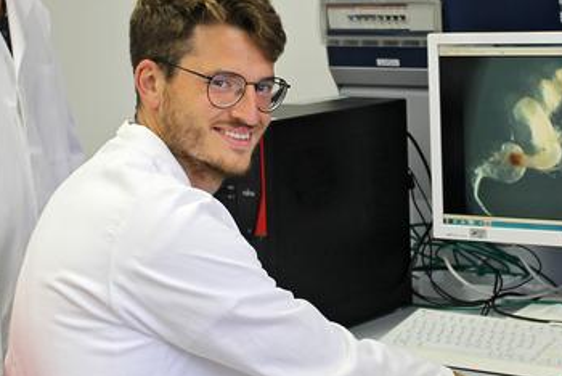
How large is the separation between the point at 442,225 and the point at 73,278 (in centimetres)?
95

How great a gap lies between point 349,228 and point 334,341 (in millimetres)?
669

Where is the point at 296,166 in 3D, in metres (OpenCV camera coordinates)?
(0.02, -0.04, 2.22)

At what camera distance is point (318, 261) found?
2.27m

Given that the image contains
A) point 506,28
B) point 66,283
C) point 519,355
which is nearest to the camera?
point 66,283

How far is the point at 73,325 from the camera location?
158cm

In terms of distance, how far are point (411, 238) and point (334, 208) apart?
0.36m

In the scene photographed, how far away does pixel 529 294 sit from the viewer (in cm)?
246

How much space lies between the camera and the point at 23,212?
7.31ft

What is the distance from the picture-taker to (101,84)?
3520mm

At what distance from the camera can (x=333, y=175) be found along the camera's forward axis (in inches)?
90.9

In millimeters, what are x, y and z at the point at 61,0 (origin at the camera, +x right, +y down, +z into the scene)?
(-559, -479, 3548)

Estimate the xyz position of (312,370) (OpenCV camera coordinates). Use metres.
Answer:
(0.04, 0.22, 1.64)

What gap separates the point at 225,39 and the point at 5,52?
26.6 inches

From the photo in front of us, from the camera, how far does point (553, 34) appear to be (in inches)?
87.7

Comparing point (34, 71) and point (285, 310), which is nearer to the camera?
point (285, 310)

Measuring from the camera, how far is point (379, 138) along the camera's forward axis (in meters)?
2.42

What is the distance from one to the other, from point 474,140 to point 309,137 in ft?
0.98

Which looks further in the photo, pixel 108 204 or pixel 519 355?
pixel 519 355

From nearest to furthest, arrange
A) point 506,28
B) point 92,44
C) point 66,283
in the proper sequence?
point 66,283 < point 506,28 < point 92,44

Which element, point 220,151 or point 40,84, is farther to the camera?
point 40,84

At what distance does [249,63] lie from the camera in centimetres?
171

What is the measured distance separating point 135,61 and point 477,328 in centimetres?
78
